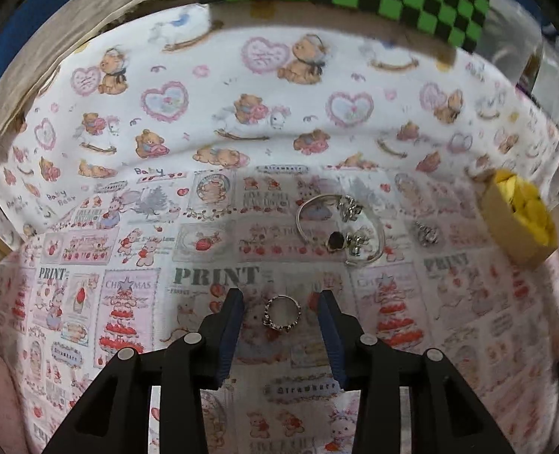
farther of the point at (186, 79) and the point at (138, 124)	The point at (138, 124)
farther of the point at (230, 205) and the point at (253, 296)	The point at (230, 205)
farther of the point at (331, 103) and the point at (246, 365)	The point at (331, 103)
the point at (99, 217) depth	0.164 m
